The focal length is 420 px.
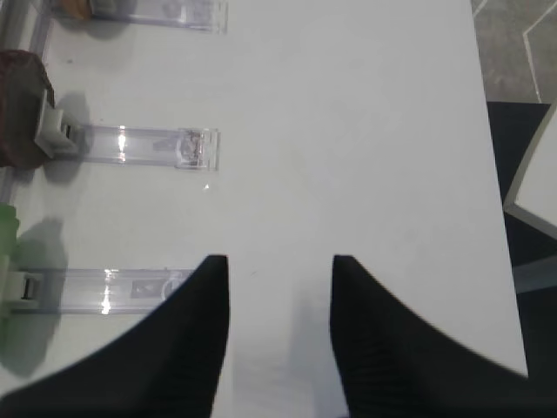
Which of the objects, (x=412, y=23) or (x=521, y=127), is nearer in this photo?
(x=412, y=23)

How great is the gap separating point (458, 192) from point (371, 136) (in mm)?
98

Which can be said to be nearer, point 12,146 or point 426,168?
point 12,146

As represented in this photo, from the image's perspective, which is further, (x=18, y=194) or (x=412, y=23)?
(x=412, y=23)

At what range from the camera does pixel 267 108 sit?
404mm

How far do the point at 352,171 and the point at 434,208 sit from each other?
84mm

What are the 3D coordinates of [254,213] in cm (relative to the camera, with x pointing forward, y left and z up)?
(37.2, 2.3, -1.6)

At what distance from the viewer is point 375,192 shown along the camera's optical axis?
15.51 inches

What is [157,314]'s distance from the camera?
0.281 feet

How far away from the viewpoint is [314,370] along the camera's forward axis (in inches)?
13.33

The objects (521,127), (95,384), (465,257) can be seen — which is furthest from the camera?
(521,127)

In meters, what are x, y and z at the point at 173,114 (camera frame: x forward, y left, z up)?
(0.389, 0.098, 0.074)

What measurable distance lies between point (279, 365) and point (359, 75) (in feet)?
0.929

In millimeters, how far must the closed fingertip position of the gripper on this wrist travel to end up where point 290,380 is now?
242

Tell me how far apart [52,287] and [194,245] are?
0.111 metres

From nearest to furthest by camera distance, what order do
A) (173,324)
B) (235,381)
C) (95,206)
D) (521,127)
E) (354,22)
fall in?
(173,324)
(235,381)
(95,206)
(354,22)
(521,127)

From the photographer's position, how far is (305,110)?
409 millimetres

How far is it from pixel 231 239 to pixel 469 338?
0.719 ft

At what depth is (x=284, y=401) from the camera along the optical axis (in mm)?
328

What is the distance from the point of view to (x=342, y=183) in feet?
1.287

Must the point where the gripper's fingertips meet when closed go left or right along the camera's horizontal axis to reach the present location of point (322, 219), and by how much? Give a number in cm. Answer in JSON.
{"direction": "right", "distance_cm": 3.7}

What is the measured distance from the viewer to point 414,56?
17.52 inches

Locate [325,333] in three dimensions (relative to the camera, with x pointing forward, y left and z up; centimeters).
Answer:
(34.9, -3.7, -11.3)

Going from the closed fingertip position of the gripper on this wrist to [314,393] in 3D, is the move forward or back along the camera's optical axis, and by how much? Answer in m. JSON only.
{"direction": "forward", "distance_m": 0.214}

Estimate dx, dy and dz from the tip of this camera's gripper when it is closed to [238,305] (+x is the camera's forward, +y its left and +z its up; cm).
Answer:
(22.7, 3.5, -5.6)

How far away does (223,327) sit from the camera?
0.362 ft
